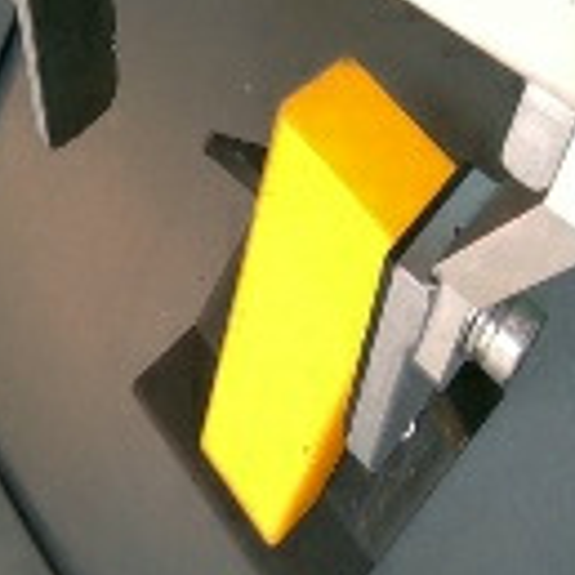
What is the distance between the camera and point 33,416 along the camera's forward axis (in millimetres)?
395

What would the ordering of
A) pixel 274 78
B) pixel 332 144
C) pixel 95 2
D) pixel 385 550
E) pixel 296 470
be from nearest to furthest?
pixel 95 2, pixel 332 144, pixel 296 470, pixel 385 550, pixel 274 78

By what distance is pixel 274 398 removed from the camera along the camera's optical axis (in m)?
0.253

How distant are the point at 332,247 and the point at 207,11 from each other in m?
0.174

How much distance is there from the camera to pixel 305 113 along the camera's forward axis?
19.7cm

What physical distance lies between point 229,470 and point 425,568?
0.297 feet

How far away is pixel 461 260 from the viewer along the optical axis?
0.112 metres

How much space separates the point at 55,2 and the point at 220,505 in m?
0.200

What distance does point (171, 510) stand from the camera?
0.358 meters

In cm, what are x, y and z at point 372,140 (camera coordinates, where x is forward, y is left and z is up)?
(19.9, -2.2, 3.0)

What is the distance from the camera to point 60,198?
14.99 inches

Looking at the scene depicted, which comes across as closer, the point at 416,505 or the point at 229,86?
the point at 416,505

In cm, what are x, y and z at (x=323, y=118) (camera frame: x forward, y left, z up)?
(19.8, -0.9, 3.4)

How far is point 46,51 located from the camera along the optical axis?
0.146 m

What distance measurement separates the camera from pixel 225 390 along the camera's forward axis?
27.7 centimetres

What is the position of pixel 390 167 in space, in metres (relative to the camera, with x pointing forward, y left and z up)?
(0.195, -0.027, 0.024)

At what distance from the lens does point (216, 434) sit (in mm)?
298

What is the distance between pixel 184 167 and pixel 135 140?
32 mm

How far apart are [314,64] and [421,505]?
0.151 meters

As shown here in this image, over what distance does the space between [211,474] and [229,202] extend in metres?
0.098

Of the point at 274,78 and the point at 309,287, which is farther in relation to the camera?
the point at 274,78

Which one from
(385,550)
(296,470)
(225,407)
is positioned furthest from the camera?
(385,550)

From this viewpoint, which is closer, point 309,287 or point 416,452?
point 309,287
